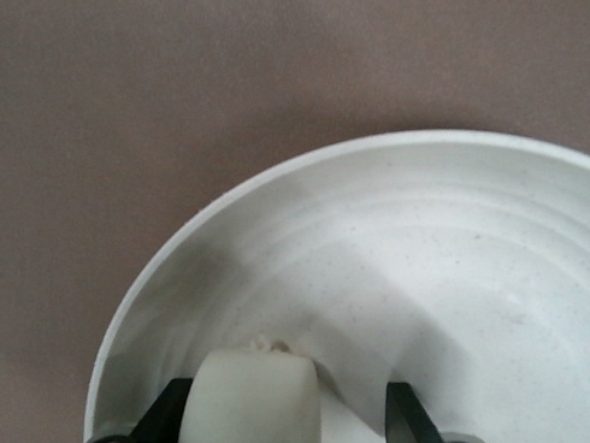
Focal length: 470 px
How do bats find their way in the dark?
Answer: Many bats make high-pitched calls and listen for the echoes.
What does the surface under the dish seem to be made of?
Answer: Smooth brown material, possibly laminate
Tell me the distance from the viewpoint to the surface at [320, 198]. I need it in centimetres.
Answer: 13.3 cm.
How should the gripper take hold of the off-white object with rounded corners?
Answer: Gently, with a light, even squeeze
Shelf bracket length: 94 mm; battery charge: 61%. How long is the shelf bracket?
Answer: 94 mm
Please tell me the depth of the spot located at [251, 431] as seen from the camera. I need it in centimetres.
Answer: 11.0 cm.
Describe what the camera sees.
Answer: A round, pale dish with a raised rim and faint rings inside sits on a plain brown surface. A smooth, off-white object with rounded corners is at the bottom edge of the view, near two dark gripper fingers. Soft shadows fall across the inside of the dish.
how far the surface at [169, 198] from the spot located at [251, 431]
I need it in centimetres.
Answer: 7.0 cm.
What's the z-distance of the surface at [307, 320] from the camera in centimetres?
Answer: 14.1 cm.
